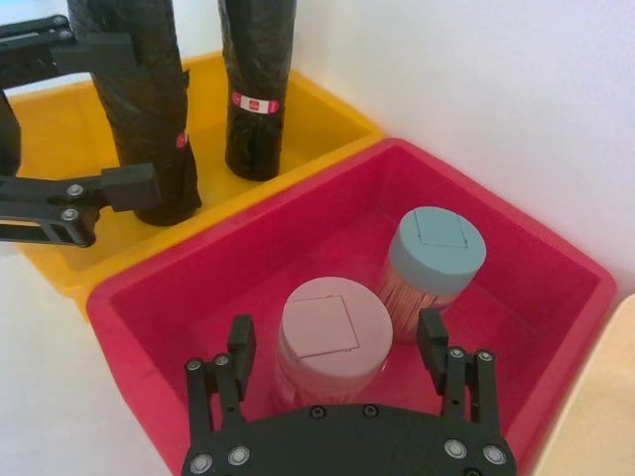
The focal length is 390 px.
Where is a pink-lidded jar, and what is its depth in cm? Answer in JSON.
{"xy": [335, 327], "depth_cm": 16.3}
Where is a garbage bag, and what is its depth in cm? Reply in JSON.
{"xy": [144, 101], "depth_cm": 20.8}
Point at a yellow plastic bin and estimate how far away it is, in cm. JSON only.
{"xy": [66, 139], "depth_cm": 28.8}
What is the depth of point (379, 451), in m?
0.096
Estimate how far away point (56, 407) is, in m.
0.205
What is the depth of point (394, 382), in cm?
23.5
